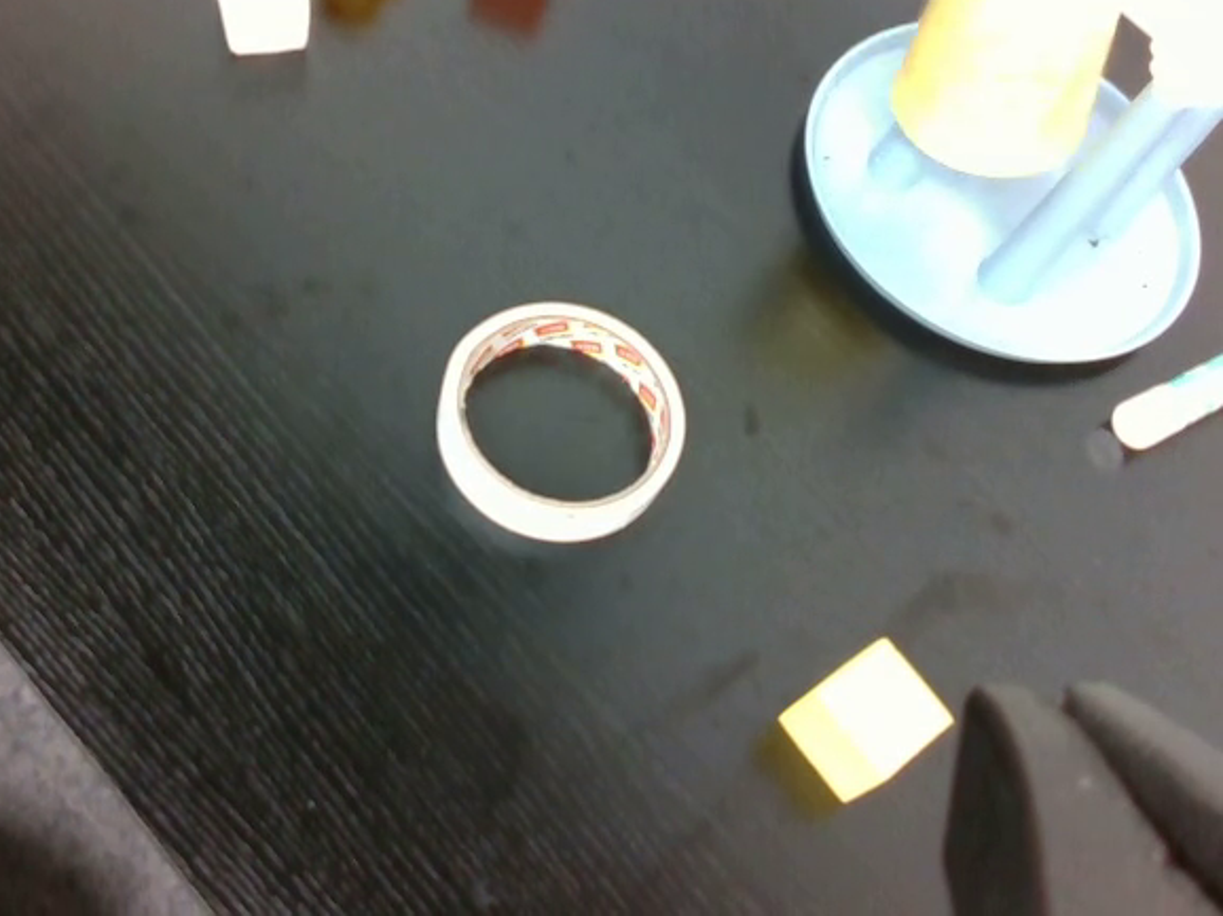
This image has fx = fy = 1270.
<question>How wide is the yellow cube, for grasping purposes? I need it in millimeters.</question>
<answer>roughly 47 mm</answer>
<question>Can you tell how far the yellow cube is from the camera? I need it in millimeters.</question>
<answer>roughly 423 mm</answer>
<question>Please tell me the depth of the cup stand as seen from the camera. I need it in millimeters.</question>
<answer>roughly 566 mm</answer>
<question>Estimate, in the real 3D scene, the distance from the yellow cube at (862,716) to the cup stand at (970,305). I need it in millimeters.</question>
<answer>roughly 223 mm</answer>
